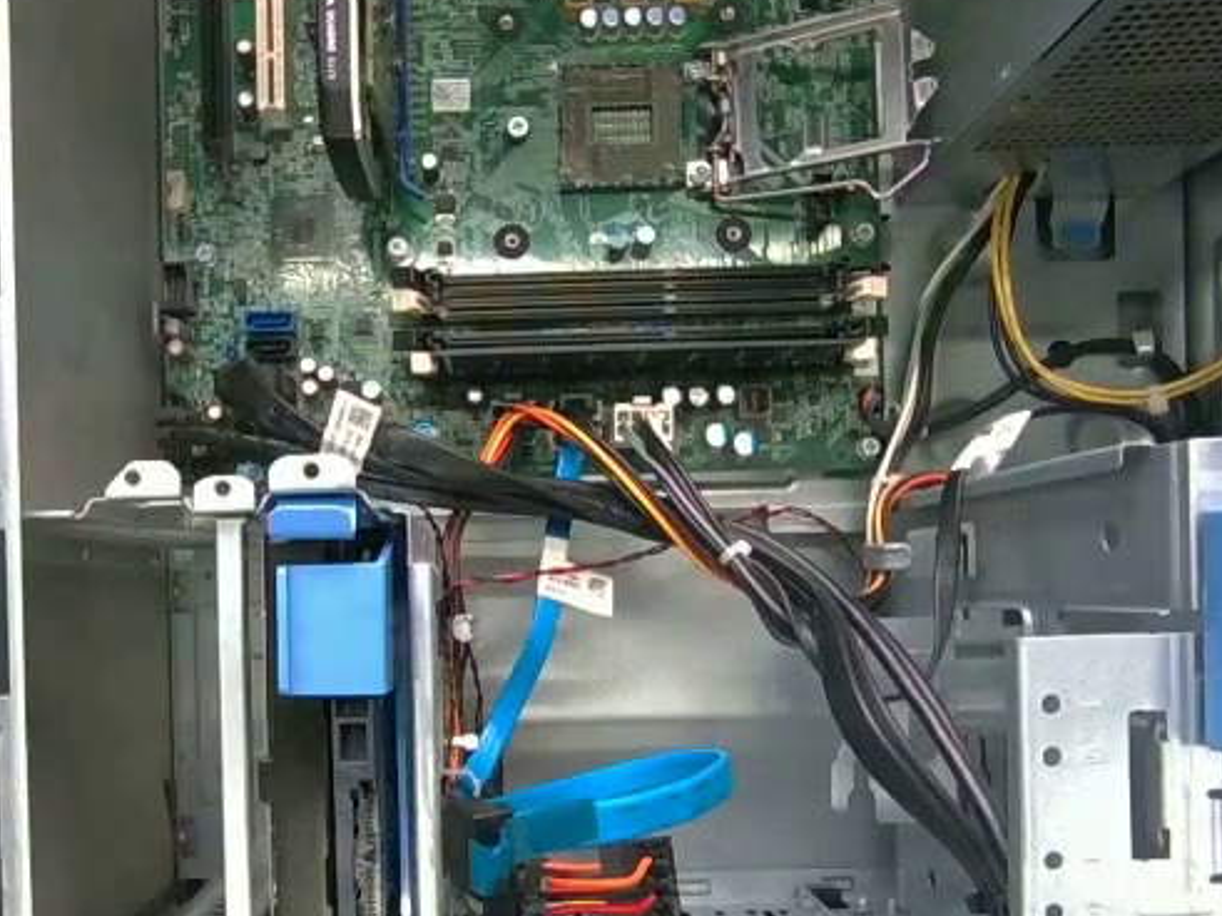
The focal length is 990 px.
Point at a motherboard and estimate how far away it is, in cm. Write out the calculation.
Position in the image: (459, 200)
Endpoints: (163, 229), (882, 229)
Size in pixels = 882 - 163 = 719 px
True size ~ 24.3 cm
Depth = focal length * true size / size in pixels = 990 * 24.3 / 719 = 33.5 cm
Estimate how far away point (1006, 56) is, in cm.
26.3
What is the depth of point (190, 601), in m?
0.35
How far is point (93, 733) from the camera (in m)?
0.27
